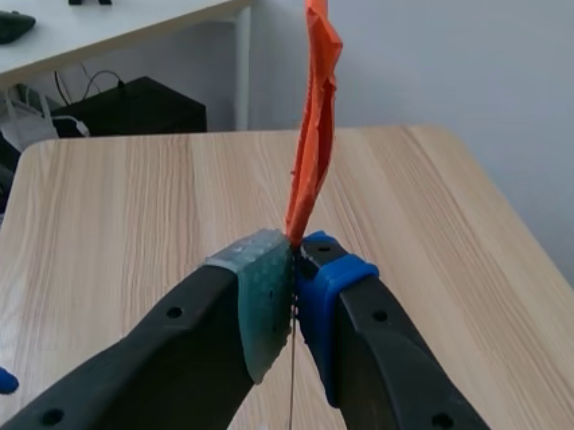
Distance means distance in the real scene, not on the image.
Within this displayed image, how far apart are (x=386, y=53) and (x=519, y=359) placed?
71.1cm

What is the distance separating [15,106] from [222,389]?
3.898 ft

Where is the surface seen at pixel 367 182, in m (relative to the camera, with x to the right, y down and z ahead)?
(0.105, -0.043, 0.682)

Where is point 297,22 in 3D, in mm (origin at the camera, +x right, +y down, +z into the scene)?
(25, -408, 1136)

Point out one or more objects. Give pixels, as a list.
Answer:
- orange tape tag (315, 97)

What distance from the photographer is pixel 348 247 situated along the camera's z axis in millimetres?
589

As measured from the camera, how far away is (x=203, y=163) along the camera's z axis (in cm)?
69.1

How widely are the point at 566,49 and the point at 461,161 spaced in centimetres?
28.0

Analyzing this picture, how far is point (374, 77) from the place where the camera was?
1.073 meters

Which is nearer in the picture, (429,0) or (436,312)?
(436,312)

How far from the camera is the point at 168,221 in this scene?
0.606 metres

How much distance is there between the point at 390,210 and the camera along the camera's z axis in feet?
2.101

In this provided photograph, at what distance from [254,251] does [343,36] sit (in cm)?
104.1

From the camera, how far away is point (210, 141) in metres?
0.729

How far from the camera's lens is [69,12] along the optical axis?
39.86 inches

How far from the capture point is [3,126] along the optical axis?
1.174 meters

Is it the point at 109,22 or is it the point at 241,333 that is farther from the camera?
the point at 109,22

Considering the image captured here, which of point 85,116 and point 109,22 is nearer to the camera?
point 109,22
